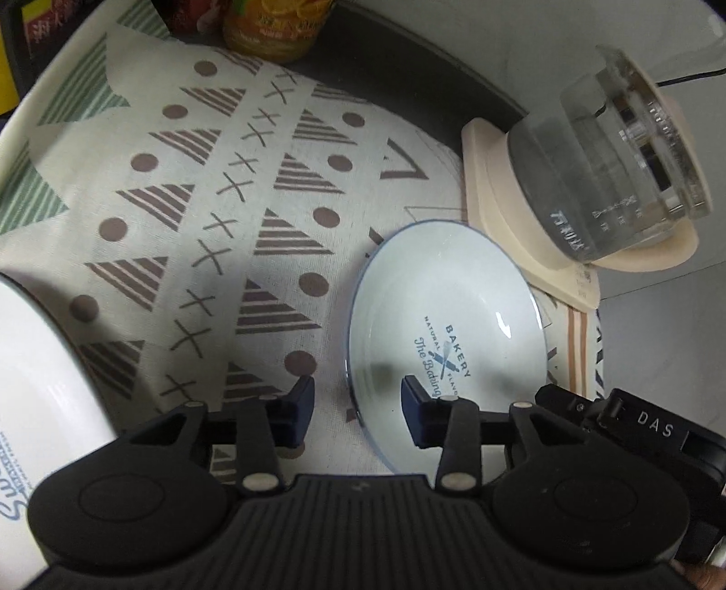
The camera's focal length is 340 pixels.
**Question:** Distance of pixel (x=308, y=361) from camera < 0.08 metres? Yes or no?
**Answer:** No.

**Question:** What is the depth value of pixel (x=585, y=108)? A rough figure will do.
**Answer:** 17 centimetres.

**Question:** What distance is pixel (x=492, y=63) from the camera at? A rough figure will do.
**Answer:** 26 centimetres.

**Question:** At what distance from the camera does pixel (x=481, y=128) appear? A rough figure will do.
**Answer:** 28 centimetres.

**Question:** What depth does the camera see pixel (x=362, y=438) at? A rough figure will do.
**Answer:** 18 centimetres.

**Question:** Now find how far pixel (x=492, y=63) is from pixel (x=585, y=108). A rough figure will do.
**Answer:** 14 centimetres.

